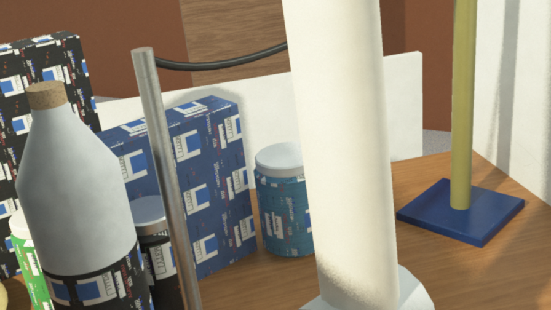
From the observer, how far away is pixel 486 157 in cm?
96.7

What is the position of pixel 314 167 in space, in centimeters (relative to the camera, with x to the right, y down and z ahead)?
(2.5, 0.8, 37.5)

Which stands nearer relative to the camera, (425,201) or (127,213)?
(127,213)

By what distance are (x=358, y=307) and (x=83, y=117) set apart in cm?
52.0

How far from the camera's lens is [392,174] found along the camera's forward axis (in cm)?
95.5

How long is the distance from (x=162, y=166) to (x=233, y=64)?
98mm

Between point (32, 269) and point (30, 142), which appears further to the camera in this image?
point (32, 269)

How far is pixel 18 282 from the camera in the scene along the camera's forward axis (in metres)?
0.78

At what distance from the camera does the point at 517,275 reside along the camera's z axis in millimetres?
689

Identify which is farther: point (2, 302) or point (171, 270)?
point (2, 302)

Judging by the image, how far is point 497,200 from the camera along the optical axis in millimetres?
817

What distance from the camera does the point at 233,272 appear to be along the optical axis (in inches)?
29.62

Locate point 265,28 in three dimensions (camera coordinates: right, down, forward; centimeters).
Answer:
(-3.9, -48.6, 227.3)

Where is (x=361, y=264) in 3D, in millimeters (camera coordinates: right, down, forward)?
(57, 73, 391)

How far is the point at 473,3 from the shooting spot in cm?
69.3

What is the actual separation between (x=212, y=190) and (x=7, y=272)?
0.31 metres

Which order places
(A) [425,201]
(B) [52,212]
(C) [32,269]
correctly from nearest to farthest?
(B) [52,212] < (C) [32,269] < (A) [425,201]

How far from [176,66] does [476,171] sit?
0.65 metres

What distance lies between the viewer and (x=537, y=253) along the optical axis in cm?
72.3

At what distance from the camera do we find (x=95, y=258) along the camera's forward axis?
50.5 cm

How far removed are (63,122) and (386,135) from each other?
0.875 feet

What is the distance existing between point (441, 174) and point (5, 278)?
655 mm

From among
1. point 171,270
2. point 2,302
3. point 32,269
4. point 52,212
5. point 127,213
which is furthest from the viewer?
point 2,302
